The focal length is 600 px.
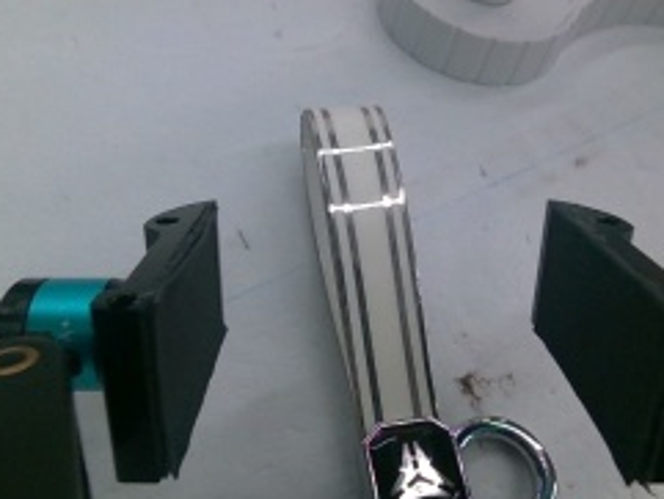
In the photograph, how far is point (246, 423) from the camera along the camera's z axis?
0.11m

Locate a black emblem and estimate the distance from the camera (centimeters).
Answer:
[414,475], 9.9 centimeters

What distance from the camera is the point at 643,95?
7.18 inches

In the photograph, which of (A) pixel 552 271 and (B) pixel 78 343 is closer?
(B) pixel 78 343

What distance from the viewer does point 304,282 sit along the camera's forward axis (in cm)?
13.1

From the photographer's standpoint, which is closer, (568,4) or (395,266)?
(395,266)

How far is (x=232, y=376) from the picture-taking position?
0.12 metres

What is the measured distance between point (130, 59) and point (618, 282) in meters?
0.13

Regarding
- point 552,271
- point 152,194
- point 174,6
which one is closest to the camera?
point 552,271

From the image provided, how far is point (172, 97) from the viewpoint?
0.500 ft

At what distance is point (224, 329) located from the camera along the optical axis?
11.6 cm

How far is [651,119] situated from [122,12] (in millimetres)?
157

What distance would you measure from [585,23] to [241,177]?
124 millimetres

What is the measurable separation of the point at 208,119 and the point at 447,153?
62 millimetres

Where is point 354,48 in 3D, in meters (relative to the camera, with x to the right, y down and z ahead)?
(0.006, -0.058, 0.173)

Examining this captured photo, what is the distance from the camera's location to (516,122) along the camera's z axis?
0.549 feet

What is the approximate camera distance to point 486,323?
133 mm

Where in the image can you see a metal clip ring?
(500,470)

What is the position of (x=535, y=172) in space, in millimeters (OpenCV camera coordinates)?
(54, -21, 159)
